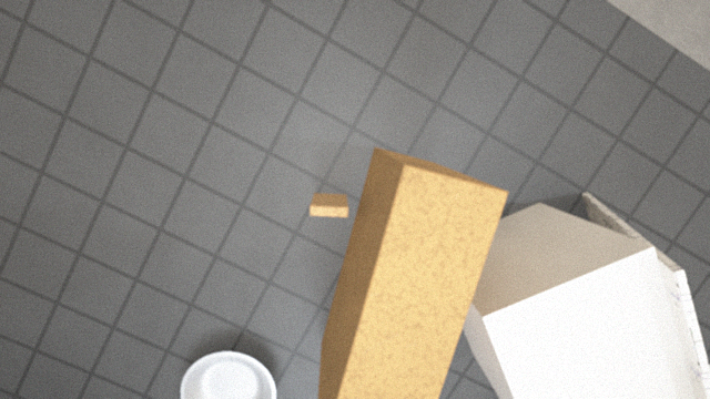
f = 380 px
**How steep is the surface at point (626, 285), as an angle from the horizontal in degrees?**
0

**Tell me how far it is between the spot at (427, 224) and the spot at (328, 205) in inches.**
4

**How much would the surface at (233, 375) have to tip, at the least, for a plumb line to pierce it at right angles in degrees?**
0

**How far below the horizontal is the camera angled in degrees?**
79

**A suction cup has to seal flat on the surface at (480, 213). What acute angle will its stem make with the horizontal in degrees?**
90

